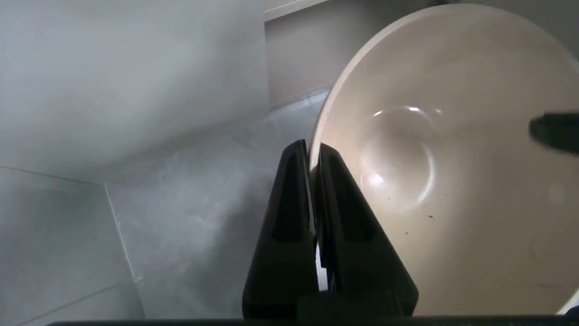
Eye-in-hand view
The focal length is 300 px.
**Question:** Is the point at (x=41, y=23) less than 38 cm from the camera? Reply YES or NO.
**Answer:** YES

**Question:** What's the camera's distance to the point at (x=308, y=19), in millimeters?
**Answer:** Approx. 698 mm

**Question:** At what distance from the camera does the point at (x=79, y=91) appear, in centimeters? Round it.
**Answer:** Approx. 33 cm

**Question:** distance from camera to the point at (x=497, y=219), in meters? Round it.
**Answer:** Approx. 0.17 m

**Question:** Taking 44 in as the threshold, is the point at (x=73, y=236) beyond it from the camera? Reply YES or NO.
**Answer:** NO

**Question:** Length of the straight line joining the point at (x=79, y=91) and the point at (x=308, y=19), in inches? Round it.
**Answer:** Approx. 21 in

